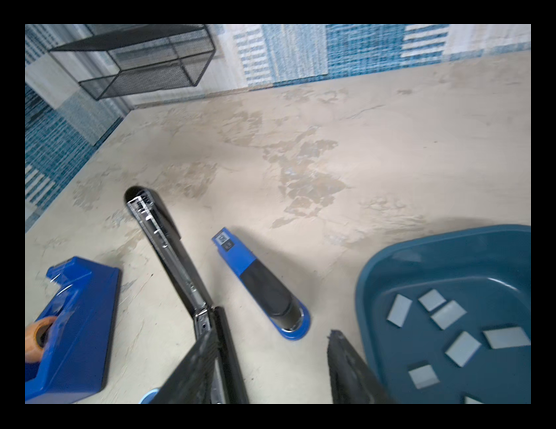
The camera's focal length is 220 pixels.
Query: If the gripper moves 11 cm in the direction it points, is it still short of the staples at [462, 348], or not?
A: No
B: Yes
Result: A
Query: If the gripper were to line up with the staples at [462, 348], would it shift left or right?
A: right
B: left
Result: A
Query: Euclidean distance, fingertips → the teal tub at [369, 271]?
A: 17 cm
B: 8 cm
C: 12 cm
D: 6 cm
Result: C
